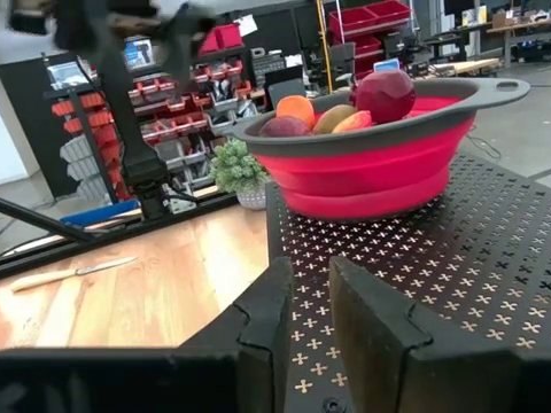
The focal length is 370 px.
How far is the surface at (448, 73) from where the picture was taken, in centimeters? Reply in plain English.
The surface at (448, 73) appears at a camera distance of 266.8 centimeters.
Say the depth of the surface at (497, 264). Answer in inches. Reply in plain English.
The surface at (497, 264) has a depth from the camera of 8.2 inches.
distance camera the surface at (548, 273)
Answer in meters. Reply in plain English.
The surface at (548, 273) has a depth from the camera of 0.193 meters.
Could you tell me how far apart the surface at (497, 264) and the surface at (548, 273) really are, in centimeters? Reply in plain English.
Between the surface at (497, 264) and the surface at (548, 273), the distance is 2.3 centimeters.
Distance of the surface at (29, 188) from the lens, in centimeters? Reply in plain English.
The z-distance from the camera to the surface at (29, 188) is 467.8 centimeters.
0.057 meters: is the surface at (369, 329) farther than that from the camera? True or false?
True
